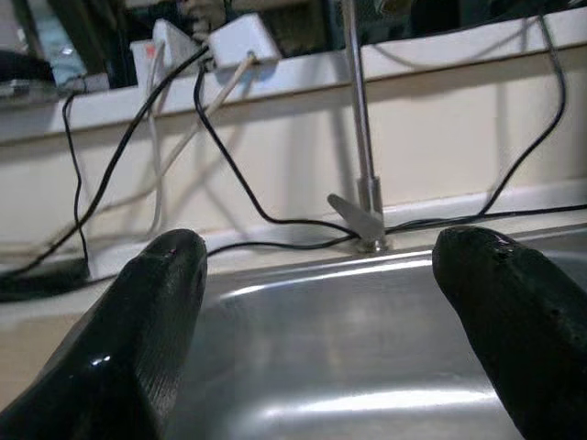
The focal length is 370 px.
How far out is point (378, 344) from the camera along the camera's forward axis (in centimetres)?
44.4

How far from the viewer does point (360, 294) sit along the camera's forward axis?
43.4 centimetres

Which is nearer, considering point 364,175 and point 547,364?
point 547,364

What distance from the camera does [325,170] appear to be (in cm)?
51.2

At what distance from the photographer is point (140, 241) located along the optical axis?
0.543 meters

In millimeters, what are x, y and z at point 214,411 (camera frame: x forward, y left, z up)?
(405, 86, -217)

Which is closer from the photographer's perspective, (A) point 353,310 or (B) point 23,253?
(A) point 353,310

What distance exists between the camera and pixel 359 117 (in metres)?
0.425

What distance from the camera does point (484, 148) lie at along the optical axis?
498 mm

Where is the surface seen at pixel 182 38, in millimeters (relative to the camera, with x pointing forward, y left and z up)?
(486, 145, 227)

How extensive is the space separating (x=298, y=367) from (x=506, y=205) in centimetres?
34.9

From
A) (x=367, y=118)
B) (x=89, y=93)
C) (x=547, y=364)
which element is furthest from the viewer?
(x=89, y=93)

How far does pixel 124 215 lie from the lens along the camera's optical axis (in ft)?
1.747

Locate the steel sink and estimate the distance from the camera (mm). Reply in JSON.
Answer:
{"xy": [368, 384], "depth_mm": 454}

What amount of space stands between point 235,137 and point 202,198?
98 mm

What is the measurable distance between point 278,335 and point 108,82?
0.417 m

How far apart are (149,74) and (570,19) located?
500mm

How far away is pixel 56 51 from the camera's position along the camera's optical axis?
520mm
